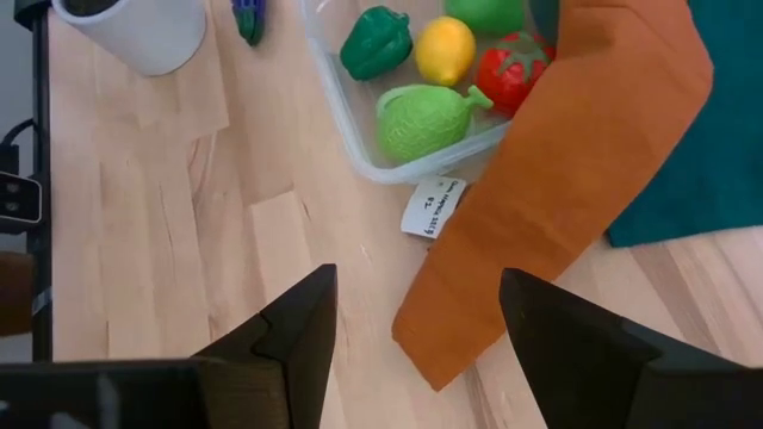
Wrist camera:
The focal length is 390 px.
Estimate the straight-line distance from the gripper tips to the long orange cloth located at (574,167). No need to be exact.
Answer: Around 5 in
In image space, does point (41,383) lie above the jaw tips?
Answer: No
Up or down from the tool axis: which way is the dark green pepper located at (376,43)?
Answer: Up
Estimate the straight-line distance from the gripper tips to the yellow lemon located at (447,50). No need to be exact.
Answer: Around 8 in
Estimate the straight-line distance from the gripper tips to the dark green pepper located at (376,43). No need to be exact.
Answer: Around 9 in
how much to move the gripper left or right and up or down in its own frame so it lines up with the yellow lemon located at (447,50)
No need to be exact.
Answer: 1 in to the right, 3 in up
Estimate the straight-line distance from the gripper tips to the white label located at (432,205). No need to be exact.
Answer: Around 7 in
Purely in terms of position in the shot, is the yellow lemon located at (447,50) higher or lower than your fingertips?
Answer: Higher
